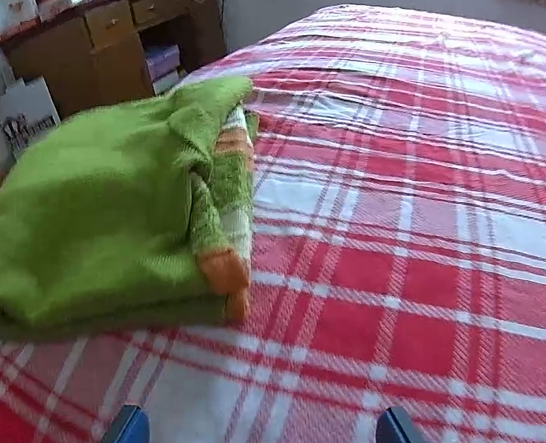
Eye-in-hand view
Estimate how far point [446, 192] lies from the garment @ [101, 225] in the physical scene.

23.5 centimetres

Checking: how far is point [43, 356] from point [385, 175]?

26.6 centimetres

i need the depth for point [8, 263]

20.6 centimetres

Kindly provide the distance between point [469, 323] and point [8, 263].

26.5 centimetres

Need the farther of point [385, 175] and the garment @ [101, 225] from the camera.

Point [385, 175]

Which sits in front relative to the camera, point [216, 52] or point [164, 204]?

Point [164, 204]

